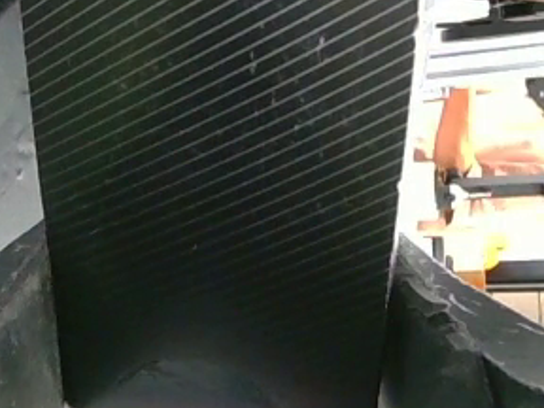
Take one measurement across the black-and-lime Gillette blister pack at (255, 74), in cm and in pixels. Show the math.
Physical size: about 5.5 cm
Edges: (29, 74), (412, 74)
Size in pixels = 412 - 29 = 383 px
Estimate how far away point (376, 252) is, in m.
0.108
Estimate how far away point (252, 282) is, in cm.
11.4
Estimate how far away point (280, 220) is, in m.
0.109
